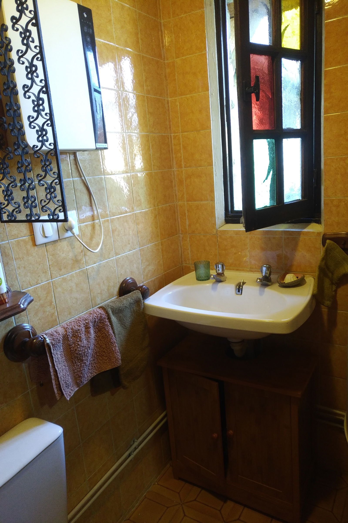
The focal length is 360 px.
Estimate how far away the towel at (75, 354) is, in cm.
113.4
